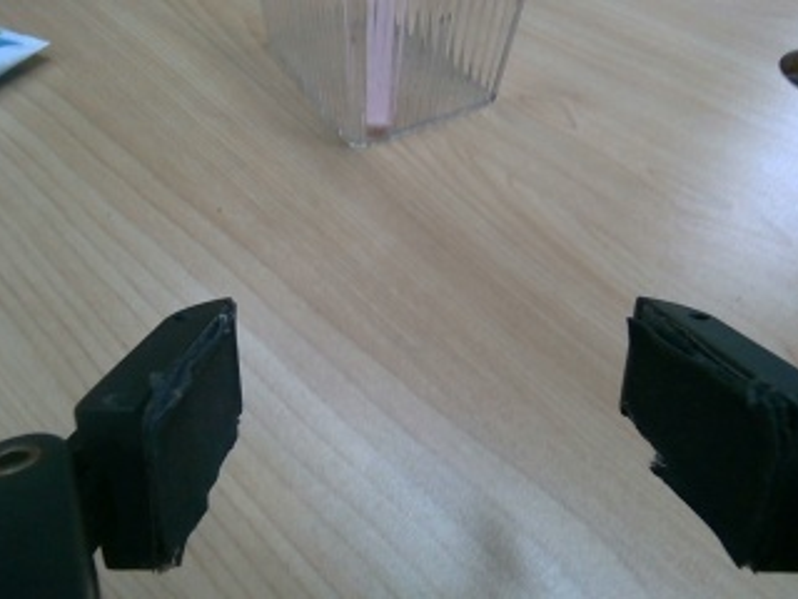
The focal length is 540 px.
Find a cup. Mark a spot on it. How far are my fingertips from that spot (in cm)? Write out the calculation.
Where the fingertips would meet: at (428, 340), depth ≈ 11.2 cm
Cup: at (407, 63), depth ≈ 21.3 cm
Ahead = object depth - fingertip depth = 21.3 - 11.2 = 10.1 cm
Right of the fingertips ≈ 0.0 cm
Down from the fingertips ≈ -10.2 cm
Total distance = √(ahead² + right² + down²) = √(10.1² + 0.0² + (-10.2)²) = 14.4 cm
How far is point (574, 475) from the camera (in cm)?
15.8
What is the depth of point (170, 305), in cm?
18.8
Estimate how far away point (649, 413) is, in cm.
9.0
